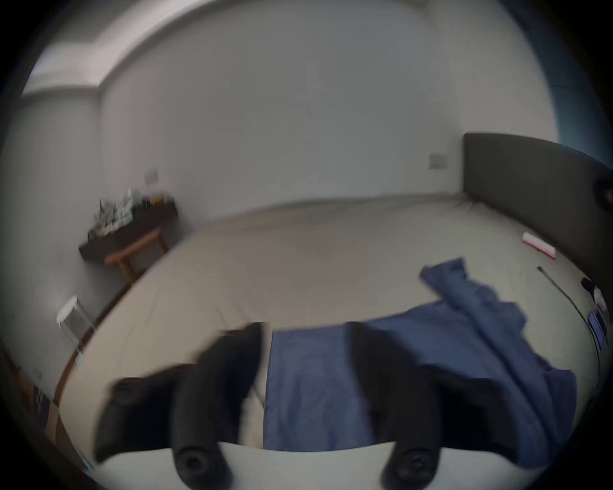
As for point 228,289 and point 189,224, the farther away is point 189,224.
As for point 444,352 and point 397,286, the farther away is point 397,286.
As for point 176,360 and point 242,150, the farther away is point 242,150.
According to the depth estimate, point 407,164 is 41 in from the camera.
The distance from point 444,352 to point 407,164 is 47 in.
